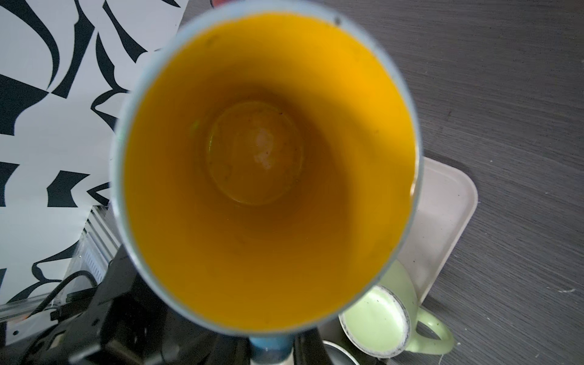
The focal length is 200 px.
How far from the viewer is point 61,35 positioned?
16.54 inches

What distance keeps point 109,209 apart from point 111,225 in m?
0.046

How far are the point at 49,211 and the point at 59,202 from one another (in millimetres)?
30

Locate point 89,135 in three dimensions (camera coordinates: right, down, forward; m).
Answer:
(-0.489, -0.119, 0.527)

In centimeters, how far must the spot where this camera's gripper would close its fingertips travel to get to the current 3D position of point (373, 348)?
14.4

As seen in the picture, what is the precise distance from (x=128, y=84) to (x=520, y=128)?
767 mm

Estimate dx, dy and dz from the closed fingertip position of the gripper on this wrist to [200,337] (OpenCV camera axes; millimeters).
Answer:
(-37, 20, 7)

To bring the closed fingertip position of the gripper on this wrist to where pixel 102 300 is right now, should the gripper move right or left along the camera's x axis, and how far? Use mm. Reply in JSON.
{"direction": "left", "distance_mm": 85}

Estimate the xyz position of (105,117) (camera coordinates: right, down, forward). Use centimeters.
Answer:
(-45.5, -16.6, 53.8)

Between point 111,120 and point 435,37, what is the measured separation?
71.7cm

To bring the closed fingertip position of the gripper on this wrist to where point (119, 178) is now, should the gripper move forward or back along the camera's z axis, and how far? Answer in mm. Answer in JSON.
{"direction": "back", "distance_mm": 42}

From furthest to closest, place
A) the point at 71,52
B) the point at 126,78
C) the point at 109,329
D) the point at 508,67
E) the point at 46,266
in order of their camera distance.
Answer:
the point at 46,266 > the point at 126,78 > the point at 71,52 > the point at 508,67 > the point at 109,329

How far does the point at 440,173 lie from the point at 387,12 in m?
0.237

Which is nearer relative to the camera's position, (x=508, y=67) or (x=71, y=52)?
(x=508, y=67)

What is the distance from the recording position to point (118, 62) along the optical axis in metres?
0.509

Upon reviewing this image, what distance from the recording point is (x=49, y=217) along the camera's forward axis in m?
0.533

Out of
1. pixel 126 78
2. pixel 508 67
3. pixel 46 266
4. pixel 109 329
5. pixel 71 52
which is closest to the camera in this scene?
pixel 109 329

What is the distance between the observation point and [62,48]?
429 millimetres

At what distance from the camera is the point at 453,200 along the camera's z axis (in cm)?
24.5

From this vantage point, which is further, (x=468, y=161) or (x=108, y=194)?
(x=108, y=194)

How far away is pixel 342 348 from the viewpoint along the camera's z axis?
19.6 cm

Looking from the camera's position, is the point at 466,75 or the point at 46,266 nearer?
the point at 466,75

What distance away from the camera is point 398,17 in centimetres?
29.8

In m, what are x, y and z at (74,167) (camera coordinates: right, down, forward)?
(-0.531, -0.043, 0.529)

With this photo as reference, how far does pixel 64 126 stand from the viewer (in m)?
0.483

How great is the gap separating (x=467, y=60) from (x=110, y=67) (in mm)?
707

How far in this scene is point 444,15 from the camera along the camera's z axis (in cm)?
27.3
